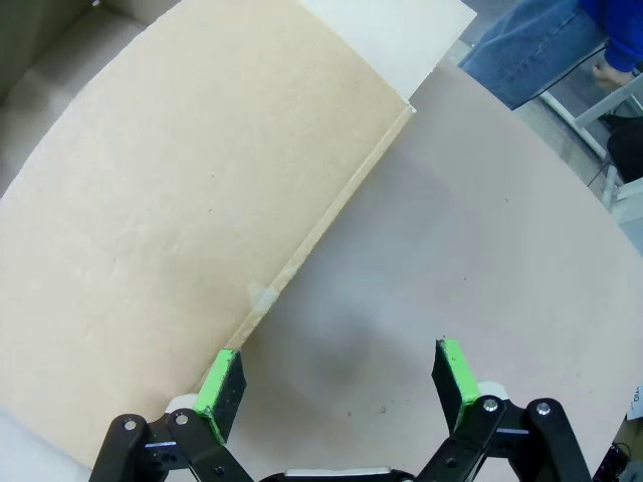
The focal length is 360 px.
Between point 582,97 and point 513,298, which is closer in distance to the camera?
point 513,298

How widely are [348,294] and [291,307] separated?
4.2 cm

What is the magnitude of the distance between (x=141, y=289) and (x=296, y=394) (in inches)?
6.13

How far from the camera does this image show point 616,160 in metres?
1.414

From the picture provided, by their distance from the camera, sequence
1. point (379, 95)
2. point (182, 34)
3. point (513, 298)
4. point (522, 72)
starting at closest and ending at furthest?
point (182, 34)
point (379, 95)
point (513, 298)
point (522, 72)

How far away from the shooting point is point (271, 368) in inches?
9.75

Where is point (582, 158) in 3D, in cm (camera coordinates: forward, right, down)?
(142.4, 127.4, -44.9)

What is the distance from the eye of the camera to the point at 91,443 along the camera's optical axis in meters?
0.120

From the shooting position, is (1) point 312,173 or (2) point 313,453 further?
(2) point 313,453

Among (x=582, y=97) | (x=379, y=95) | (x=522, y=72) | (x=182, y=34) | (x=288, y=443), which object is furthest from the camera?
(x=582, y=97)

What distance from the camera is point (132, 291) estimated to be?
0.129m

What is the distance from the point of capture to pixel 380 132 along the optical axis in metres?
0.168

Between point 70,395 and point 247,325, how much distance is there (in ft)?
0.278

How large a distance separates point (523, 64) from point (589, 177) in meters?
1.142

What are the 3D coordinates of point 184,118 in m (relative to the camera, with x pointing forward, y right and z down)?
(0.133, -0.056, -0.053)

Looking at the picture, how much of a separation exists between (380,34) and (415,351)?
0.729 feet

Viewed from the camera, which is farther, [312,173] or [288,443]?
[288,443]

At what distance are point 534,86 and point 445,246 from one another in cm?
68.8

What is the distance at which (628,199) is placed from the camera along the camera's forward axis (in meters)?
1.256

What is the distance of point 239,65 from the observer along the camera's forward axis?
14.0 centimetres

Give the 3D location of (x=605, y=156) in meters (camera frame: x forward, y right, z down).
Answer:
(1.445, 1.478, -0.489)

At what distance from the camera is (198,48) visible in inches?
5.23

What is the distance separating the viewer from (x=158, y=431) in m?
0.091
